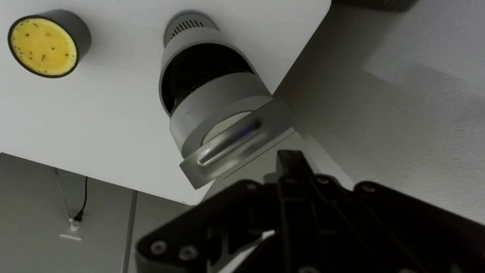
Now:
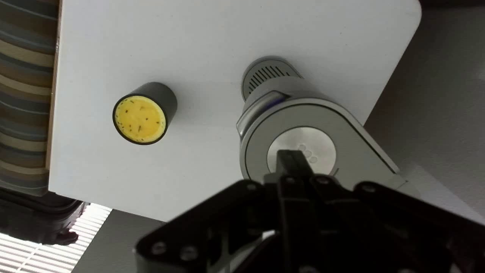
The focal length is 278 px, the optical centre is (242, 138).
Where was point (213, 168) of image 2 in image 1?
[126, 116]
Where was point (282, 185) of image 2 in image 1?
on the gripper
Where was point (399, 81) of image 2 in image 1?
[308, 62]
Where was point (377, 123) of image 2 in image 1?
[285, 96]
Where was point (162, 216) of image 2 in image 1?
[62, 161]
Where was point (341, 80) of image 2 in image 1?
[259, 48]
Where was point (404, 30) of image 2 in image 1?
[315, 13]
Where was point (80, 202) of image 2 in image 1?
out of view
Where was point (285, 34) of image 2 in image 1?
out of view
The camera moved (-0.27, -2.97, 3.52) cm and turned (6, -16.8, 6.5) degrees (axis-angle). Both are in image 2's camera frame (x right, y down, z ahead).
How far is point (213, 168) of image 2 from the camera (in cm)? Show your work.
Same point in image 1: (126, 116)
Lens distortion: small
Corrected for the turn = (126, 116) rotated by (-6, 16.8, -6.5) degrees = (213, 154)
Disparity in y = 154 − 168 = -14 px
Pixels from centre = 154 − 138 = 16 px
Depth = (focal length × move down − pixels from centre × move ahead) ÷ disparity = (278 × (-2.97) − 16 × 3.52) ÷ (-14) = (-825.66 − 56.32) ÷ (-14) = -881.98 ÷ (-14) = 63.0 cm
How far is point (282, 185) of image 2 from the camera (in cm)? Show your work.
Same point in image 1: it moves with the camera, so can't triangulate
Depth by eye ≈ 12.4 cm
